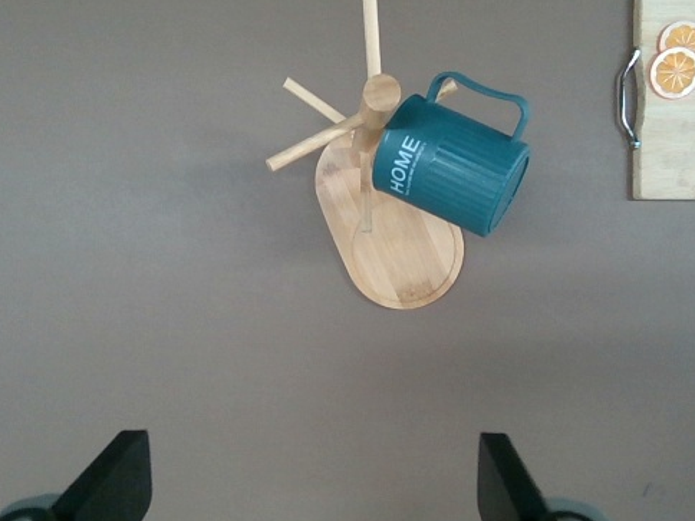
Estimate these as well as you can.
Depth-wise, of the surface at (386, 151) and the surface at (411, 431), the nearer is the surface at (386, 151).
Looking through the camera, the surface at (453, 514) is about 26 in away.
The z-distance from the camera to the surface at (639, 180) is 25 in.
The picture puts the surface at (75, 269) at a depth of 25 in.
